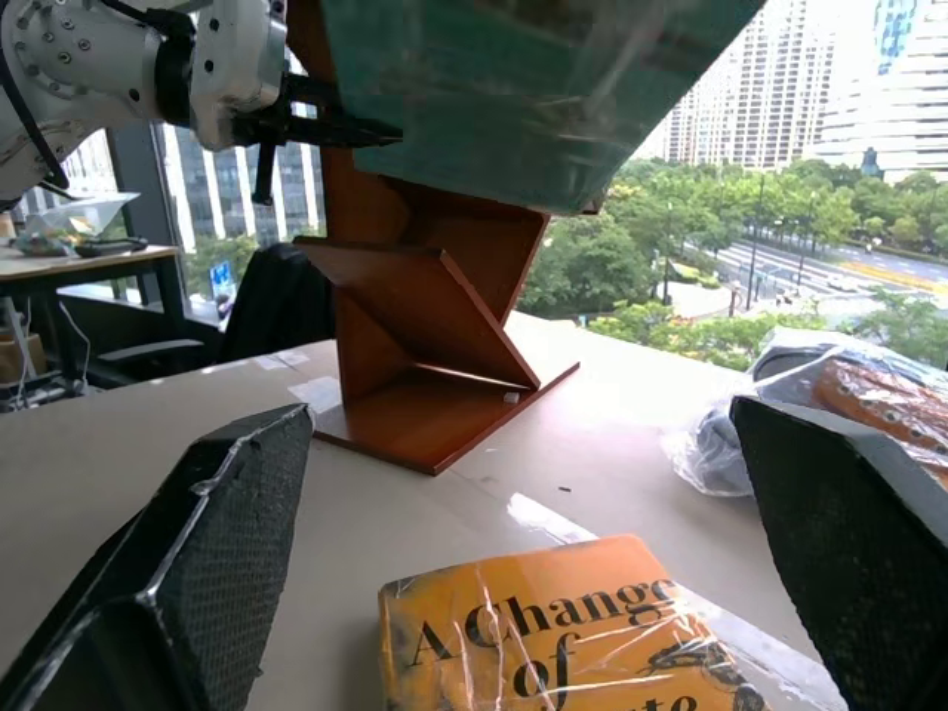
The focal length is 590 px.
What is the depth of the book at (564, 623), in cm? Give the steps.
Real size ~ 13.9 cm
Edges: (381, 623), (701, 623)
Size in the image = 701 - 381 = 320 px
Depth = focal length * real size / size in the image = 590 * 13.9 / 320 = 25.6 cm
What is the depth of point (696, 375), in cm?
61.3
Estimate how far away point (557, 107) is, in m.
0.322
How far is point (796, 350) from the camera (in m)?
0.402
